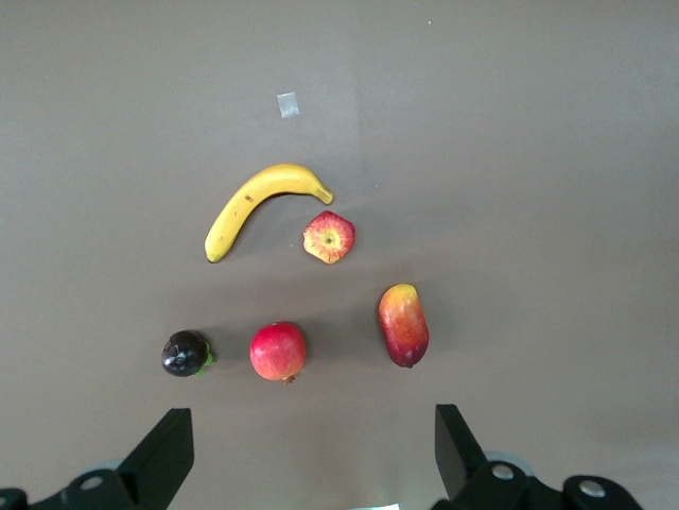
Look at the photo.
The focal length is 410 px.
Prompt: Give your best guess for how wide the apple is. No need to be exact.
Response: 6 centimetres.

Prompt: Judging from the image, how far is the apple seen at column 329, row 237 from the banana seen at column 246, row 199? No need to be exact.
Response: 12 centimetres.

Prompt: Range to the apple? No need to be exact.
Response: 53 centimetres.

